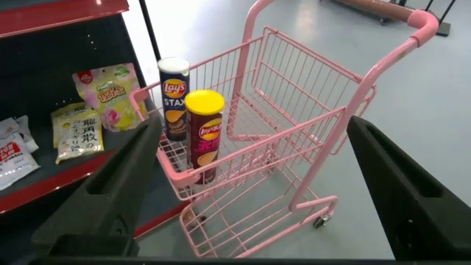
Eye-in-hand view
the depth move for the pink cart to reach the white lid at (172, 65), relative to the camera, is closer
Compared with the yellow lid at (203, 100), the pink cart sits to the right in the photo.
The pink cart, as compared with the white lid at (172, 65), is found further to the right in the image.
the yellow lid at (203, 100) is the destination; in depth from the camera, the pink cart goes closer
